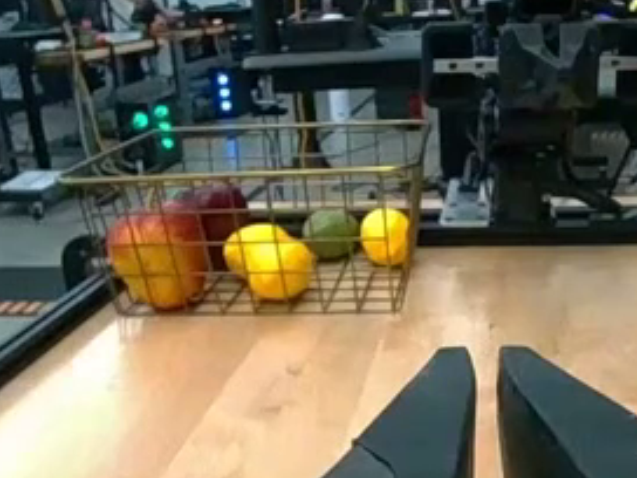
> What depth does the camera see the surface at (399,434) at?
76 mm.
> What depth would a depth sensor at the camera report for the surface at (64,5)?
5028 mm.
> Estimate the depth separation of the surface at (55,228) relative to the surface at (113,434).
4076 mm.
> Give me the depth of the surface at (176,226).
649 mm.
> Out of the surface at (549,3) and the surface at (441,401), which is closer in?
The surface at (441,401).
> Could you tell me how far apart the surface at (113,434) and the surface at (64,5) really are?
5029 mm.
